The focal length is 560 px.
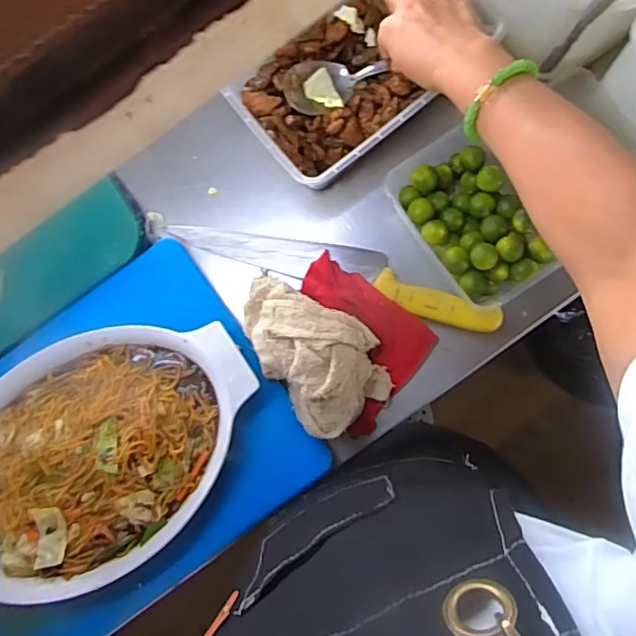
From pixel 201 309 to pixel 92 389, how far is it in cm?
13.4

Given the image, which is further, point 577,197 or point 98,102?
point 577,197

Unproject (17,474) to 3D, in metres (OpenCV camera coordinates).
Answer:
(-0.285, 0.148, 0.530)

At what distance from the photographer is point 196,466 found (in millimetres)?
548

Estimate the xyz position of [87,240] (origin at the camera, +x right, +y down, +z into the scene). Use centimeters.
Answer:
(-24.5, -8.2, 59.3)

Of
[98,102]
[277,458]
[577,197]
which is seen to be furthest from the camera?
[277,458]

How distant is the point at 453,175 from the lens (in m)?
0.584

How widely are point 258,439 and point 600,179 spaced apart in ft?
1.317

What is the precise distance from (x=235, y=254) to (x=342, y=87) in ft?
0.674

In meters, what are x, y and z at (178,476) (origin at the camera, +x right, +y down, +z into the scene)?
(-0.136, 0.155, 0.546)

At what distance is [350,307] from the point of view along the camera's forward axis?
1.895 feet

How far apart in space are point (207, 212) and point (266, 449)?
270 mm

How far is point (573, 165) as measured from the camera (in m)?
0.353

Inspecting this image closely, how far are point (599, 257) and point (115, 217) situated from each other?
0.463 m

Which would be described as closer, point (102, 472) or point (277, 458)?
point (102, 472)

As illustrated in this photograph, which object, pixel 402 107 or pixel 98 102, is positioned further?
pixel 402 107

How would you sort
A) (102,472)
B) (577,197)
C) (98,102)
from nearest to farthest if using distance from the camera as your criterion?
(98,102) < (577,197) < (102,472)

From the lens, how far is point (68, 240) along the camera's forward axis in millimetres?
588

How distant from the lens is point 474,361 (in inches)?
23.58

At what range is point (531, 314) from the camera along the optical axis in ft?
1.922

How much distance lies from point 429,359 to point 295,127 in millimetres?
279

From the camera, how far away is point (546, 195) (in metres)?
0.372

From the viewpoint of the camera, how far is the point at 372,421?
580mm
